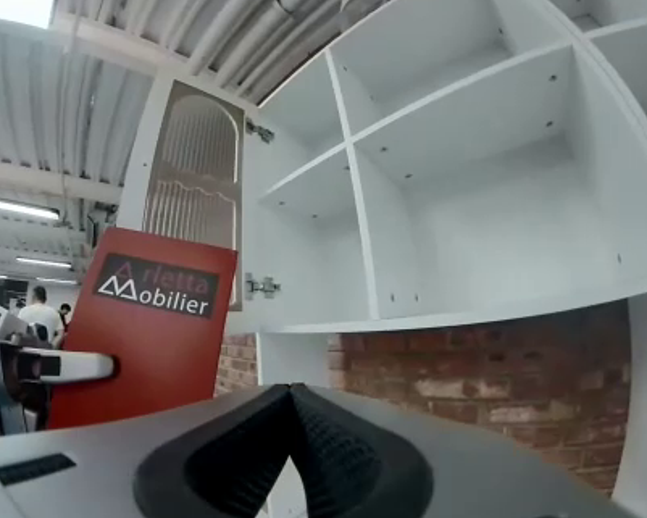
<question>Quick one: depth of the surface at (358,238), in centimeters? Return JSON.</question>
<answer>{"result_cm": 68}</answer>
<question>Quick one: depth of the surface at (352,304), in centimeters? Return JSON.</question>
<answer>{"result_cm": 66}</answer>
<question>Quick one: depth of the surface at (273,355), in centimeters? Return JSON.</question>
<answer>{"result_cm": 53}</answer>
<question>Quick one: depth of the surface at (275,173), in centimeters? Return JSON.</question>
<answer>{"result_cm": 66}</answer>
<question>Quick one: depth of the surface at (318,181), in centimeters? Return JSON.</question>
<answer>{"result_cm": 55}</answer>
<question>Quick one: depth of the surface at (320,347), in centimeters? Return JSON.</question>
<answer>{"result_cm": 66}</answer>
